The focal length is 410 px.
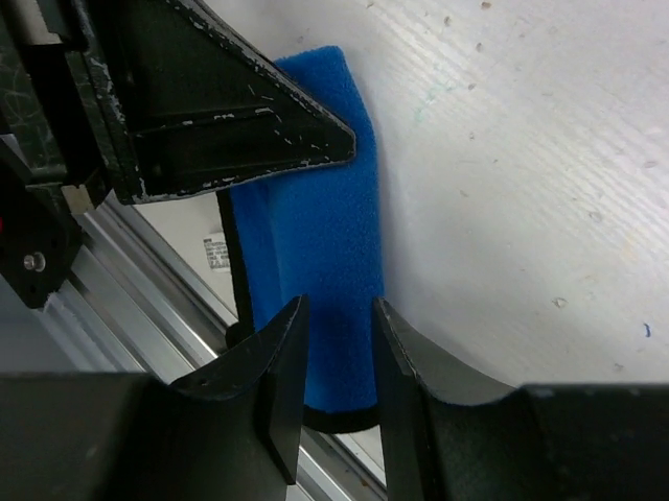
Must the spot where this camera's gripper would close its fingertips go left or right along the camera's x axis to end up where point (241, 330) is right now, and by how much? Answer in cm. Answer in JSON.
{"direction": "left", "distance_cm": 5.1}

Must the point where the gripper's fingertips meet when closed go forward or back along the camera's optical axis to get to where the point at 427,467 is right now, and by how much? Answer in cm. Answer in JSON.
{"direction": "back", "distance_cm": 8.9}

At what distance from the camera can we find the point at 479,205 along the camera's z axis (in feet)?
0.561

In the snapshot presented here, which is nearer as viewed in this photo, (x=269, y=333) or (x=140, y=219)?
(x=269, y=333)

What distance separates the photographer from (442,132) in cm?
17.4

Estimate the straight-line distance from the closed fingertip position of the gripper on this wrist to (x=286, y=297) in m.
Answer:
0.038

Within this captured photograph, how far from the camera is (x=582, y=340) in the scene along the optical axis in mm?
160

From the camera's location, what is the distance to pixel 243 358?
0.088m

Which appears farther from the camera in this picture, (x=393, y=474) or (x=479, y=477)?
(x=393, y=474)

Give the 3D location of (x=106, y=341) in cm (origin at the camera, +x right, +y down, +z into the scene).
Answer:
(-15.3, 5.5, 26.3)

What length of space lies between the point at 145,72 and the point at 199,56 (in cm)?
1.7

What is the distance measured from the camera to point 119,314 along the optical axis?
0.256m

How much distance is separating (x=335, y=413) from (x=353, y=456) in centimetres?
4.6

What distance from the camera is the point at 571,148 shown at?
0.156 m

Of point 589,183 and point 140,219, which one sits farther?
point 140,219

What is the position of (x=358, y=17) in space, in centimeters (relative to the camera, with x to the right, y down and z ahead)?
(0.7, -10.8, 18.4)

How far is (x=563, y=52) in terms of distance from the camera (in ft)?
0.507

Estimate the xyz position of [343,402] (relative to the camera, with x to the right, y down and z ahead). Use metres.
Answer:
(0.000, 0.063, 0.177)

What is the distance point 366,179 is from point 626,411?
0.493 ft

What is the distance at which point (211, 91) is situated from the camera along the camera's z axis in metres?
0.137

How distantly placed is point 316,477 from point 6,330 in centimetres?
26.6

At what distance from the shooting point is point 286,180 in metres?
0.171

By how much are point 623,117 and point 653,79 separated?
0.049ft

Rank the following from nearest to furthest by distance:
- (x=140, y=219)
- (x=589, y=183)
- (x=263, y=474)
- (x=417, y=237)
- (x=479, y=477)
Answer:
(x=479, y=477) → (x=263, y=474) → (x=589, y=183) → (x=417, y=237) → (x=140, y=219)

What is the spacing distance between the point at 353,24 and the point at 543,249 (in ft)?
0.423

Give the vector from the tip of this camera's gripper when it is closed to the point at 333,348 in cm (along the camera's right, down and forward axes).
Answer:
(-0.2, 2.1, 2.5)

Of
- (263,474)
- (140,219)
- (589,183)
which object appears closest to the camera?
(263,474)
